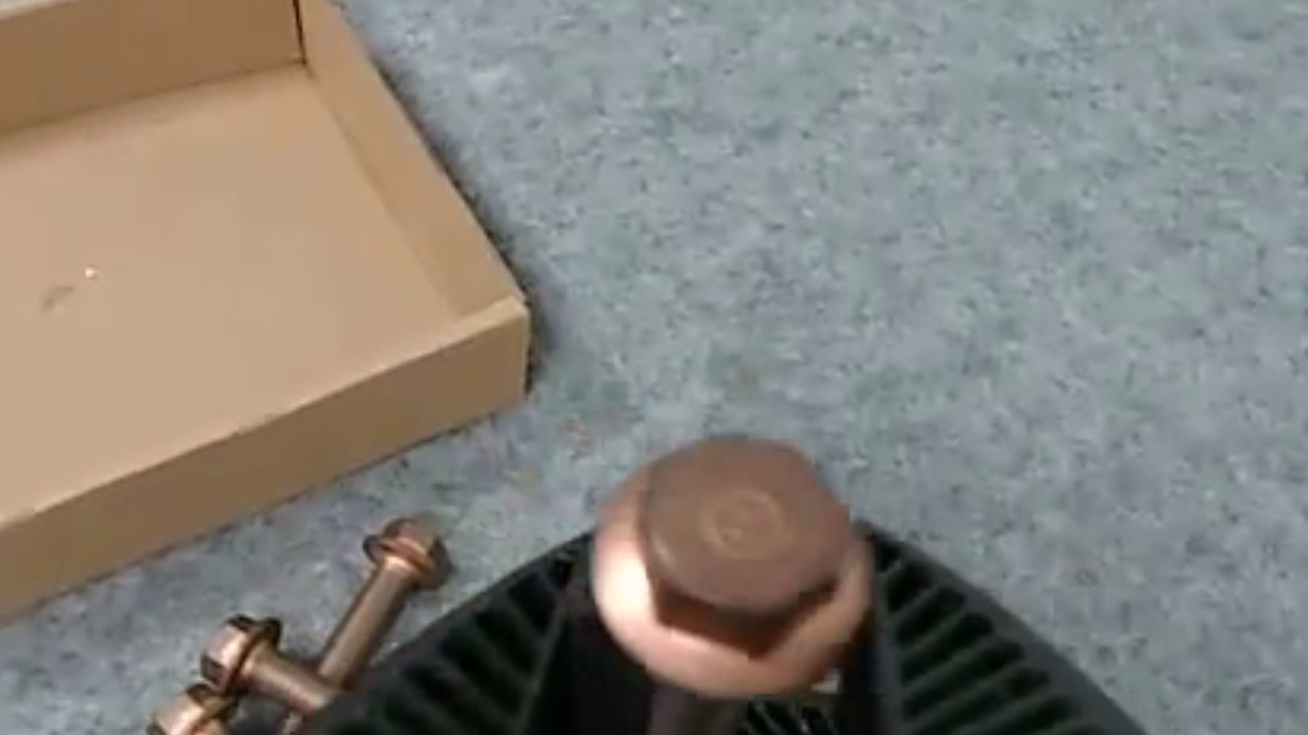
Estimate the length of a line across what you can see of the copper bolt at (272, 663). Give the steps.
Physical span ≈ 2.5 cm
Opposite edges: (208, 646), (315, 675)
Apparent span = sqrt((315 - 208)^2 + (675 - 646)^2) = 111 px
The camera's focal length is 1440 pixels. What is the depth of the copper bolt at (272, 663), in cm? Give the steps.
Depth = focal length * physical span / apparent span = 1440 * 2.5 / 111 = 32.4 cm
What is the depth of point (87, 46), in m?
0.431
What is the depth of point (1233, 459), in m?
0.406
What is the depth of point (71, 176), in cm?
43.7
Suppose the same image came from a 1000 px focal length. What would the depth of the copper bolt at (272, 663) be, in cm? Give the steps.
Depth = focal length * physical span / apparent span = 1000 * 2.5 / 111 = 22.5 cm
